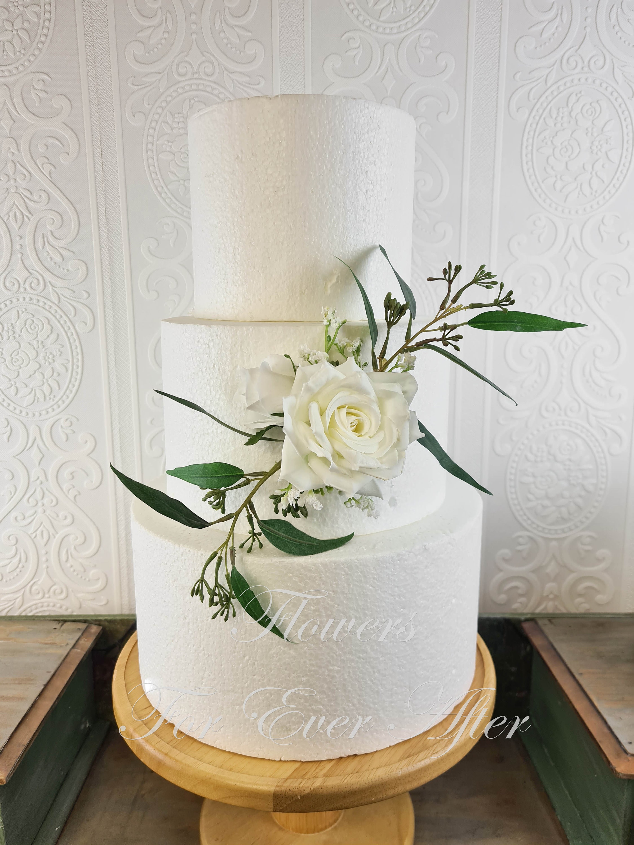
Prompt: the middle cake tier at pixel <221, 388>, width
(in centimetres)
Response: Just about 21.4 centimetres.

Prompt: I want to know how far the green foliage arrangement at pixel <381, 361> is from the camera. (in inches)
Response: I'd estimate 21.5 inches.

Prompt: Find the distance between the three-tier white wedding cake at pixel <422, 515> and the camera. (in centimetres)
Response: About 62.3 centimetres from the camera.

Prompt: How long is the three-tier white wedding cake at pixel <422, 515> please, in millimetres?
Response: My estimate is 465 millimetres.

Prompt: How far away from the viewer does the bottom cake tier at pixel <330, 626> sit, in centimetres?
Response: 56.7 centimetres or so.

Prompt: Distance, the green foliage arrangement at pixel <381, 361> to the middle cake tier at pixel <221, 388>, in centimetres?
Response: 11.5 centimetres

